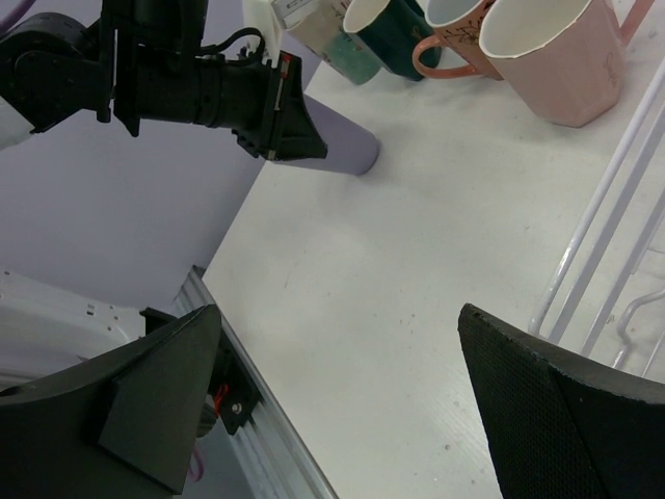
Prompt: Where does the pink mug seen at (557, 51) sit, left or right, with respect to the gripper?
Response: Right.

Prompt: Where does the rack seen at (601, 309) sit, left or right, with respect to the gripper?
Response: Right.

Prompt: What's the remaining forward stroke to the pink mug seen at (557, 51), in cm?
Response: Approximately 20.1 centimeters.

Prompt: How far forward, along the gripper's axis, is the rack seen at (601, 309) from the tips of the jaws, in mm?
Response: 73 millimeters.

